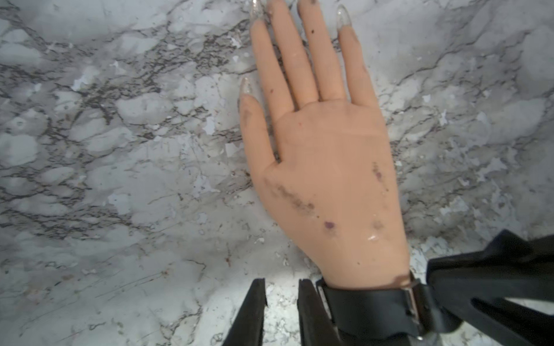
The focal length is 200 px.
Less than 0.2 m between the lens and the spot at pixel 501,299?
Yes
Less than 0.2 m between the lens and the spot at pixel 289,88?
Yes
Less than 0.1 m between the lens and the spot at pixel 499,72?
No
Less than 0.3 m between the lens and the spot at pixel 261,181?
Yes
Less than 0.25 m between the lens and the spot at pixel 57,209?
Yes
